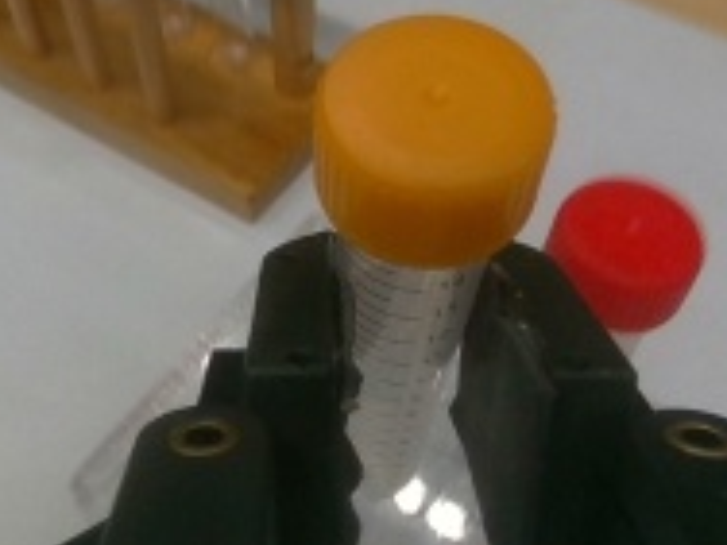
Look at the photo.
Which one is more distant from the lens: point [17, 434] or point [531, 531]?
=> Point [17, 434].
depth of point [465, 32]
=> 6.4cm.
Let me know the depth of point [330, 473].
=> 7.7cm.
